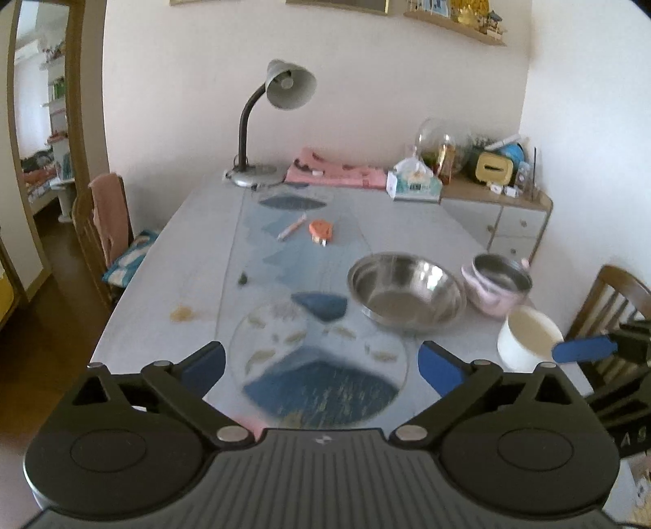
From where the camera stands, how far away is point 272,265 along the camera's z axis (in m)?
0.580

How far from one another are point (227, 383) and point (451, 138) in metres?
1.053

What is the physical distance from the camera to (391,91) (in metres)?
1.048

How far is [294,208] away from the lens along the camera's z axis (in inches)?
31.70

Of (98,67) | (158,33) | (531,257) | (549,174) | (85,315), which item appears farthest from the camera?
(98,67)

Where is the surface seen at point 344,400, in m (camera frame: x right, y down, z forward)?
(0.027, 0.159, 0.351)

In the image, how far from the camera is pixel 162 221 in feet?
4.031

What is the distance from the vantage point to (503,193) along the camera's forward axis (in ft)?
3.541

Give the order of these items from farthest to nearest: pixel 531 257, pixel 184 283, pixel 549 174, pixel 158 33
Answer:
pixel 531 257, pixel 549 174, pixel 158 33, pixel 184 283

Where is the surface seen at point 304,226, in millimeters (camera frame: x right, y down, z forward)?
(-43, -106, 723)

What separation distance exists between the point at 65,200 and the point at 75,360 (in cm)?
217.6

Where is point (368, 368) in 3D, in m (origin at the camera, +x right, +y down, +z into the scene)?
(0.062, 0.131, 0.395)

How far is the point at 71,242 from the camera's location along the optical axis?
1986 millimetres

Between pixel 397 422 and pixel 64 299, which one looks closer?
pixel 397 422

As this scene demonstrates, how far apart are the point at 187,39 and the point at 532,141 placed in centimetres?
155.6

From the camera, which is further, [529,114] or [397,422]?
[529,114]

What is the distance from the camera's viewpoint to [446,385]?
0.105 metres

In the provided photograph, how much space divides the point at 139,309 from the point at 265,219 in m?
0.398

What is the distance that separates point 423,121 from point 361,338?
1070 mm

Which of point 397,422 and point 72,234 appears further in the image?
point 72,234

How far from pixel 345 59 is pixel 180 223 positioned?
2.809 feet

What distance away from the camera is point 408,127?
1.140 meters

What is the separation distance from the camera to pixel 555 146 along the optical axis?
0.956 metres
